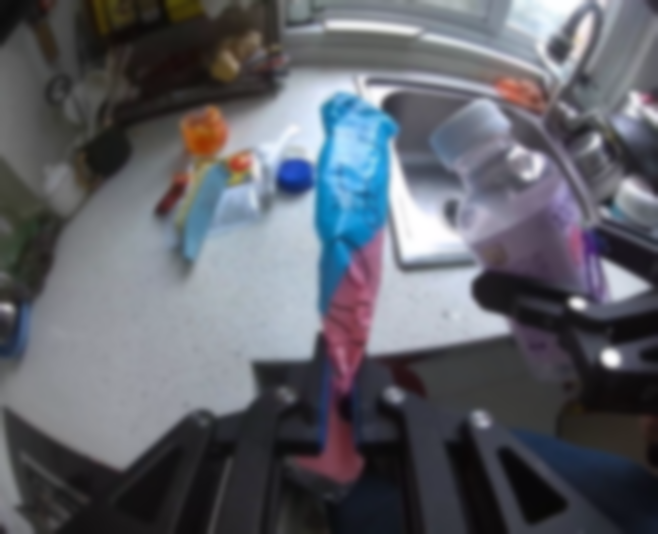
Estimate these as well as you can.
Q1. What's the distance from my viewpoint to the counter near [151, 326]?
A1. 244 millimetres

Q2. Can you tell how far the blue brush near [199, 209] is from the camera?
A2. 267 millimetres

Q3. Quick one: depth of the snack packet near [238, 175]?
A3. 316 millimetres

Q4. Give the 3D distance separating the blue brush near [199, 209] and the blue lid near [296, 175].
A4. 113 millimetres

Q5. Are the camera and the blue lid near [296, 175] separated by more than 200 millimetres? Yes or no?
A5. Yes

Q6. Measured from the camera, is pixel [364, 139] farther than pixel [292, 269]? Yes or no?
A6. No

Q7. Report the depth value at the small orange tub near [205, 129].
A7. 303 millimetres

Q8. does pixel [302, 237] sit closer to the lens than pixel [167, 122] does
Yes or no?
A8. Yes

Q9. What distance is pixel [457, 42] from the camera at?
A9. 424 millimetres

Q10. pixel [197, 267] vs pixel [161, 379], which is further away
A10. Pixel [197, 267]

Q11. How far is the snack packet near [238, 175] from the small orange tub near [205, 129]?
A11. 82 millimetres

